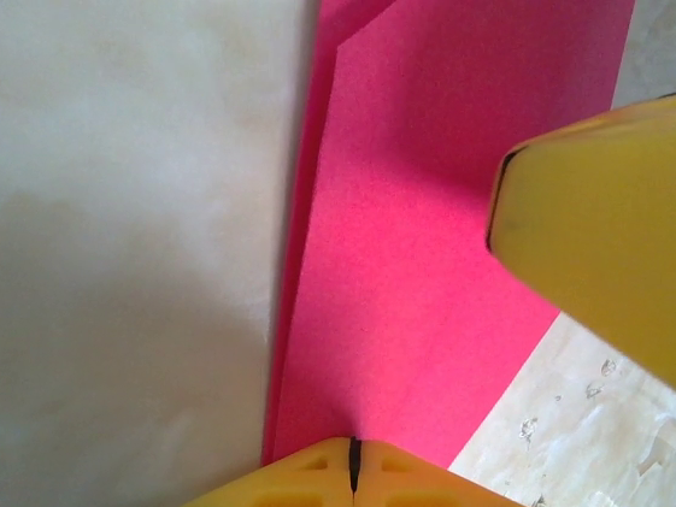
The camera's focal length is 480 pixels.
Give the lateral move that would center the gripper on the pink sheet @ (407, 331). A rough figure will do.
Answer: In the left-right direction, the pink sheet @ (407, 331) is displaced from the claw by 1 cm to the right.
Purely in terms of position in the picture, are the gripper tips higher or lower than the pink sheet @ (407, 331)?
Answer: The gripper tips are lower in the picture.
